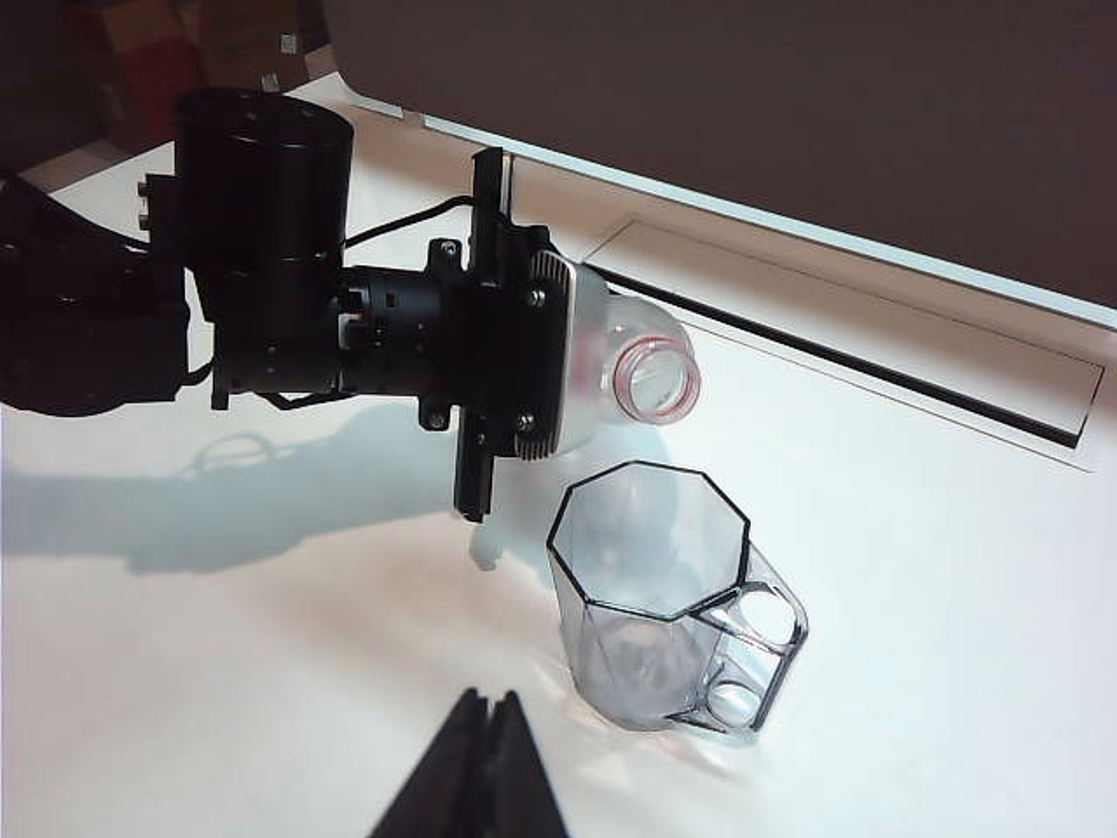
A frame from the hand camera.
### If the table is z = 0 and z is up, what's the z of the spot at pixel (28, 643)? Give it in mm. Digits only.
0

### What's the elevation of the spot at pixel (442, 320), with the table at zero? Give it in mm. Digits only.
156

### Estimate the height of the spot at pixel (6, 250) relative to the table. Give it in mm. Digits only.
213

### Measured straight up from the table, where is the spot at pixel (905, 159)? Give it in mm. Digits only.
91

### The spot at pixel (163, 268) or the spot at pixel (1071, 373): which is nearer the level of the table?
spot at pixel (1071, 373)

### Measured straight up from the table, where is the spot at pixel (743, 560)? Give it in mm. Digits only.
97

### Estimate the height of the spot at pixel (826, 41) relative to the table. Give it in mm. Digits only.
163

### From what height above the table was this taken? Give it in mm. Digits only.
355

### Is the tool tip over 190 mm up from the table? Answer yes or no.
yes

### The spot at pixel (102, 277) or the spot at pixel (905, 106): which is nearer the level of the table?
spot at pixel (905, 106)

